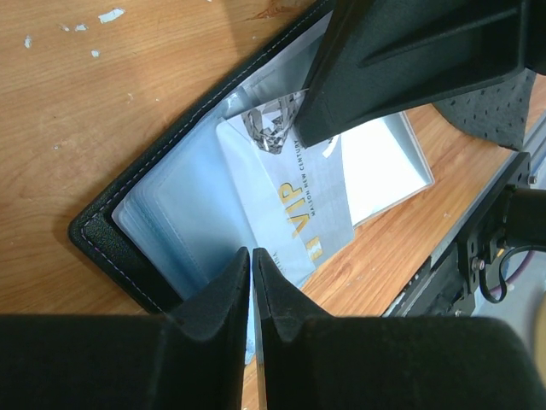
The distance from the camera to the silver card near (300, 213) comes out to 16.8 centimeters.
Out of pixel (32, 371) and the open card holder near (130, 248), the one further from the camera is the open card holder near (130, 248).
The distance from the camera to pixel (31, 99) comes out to 9.9 centimeters.
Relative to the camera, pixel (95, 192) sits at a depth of 11.4 centimeters.
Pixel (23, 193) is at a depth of 10.0 centimeters.
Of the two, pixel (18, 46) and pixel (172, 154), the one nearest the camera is pixel (18, 46).
